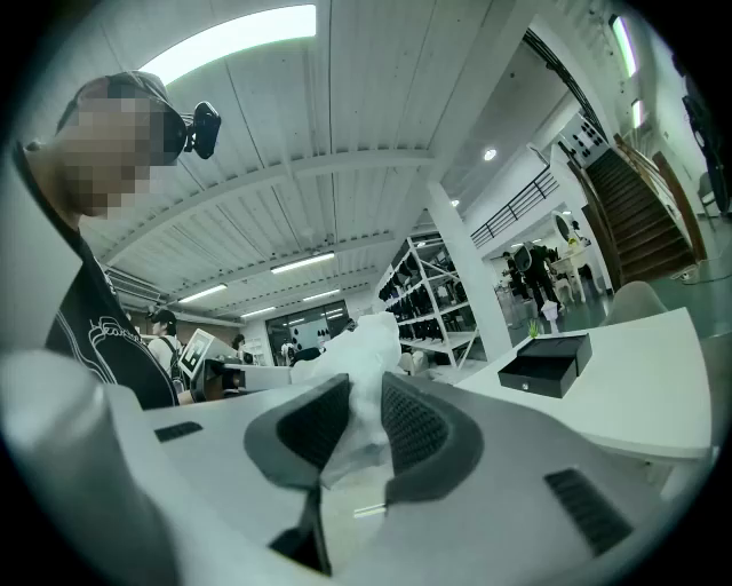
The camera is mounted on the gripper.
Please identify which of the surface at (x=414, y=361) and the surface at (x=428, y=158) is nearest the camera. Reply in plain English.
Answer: Pretty sure it's the surface at (x=428, y=158).
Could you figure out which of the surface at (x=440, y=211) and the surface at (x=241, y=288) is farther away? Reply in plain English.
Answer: It's the surface at (x=241, y=288).
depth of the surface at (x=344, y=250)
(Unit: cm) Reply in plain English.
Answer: Around 339 centimetres.
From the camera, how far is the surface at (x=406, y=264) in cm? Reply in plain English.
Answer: 214 centimetres.
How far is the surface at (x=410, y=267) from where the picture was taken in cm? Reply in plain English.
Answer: It's about 210 centimetres away.
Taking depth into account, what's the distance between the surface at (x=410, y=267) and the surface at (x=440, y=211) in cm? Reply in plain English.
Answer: My estimate is 82 centimetres.
